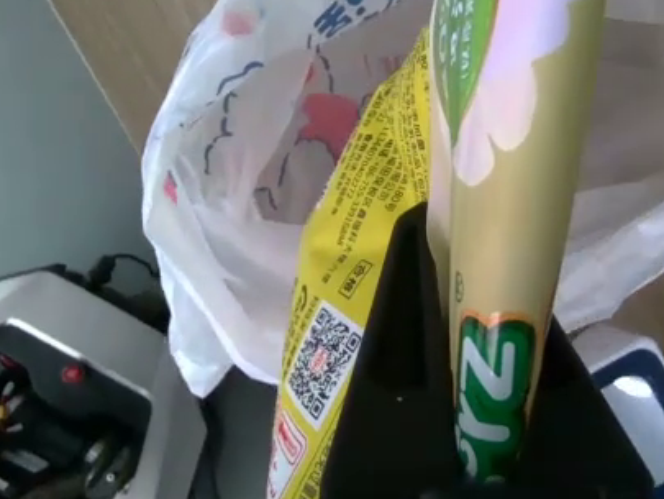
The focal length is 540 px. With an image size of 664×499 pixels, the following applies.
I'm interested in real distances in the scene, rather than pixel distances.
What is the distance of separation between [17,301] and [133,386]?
0.218 meters

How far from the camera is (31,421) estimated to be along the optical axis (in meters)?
0.931

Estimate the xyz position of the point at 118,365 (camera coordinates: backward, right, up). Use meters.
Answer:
(-0.875, -0.326, -0.180)

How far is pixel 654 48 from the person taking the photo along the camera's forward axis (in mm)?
332

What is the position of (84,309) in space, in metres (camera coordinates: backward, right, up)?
(-0.889, -0.382, -0.094)

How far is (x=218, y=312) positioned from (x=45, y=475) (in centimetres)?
89.1

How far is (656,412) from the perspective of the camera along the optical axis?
0.941 feet

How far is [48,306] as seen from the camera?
34.74 inches

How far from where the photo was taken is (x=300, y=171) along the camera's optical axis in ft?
1.185

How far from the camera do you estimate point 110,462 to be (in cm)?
92.7

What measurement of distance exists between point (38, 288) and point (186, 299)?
30.12 inches

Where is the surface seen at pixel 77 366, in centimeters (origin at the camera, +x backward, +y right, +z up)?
(-87.7, -38.8, -18.1)

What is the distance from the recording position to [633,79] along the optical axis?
1.105ft

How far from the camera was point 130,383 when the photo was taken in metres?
0.872

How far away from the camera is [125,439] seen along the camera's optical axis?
3.036 feet
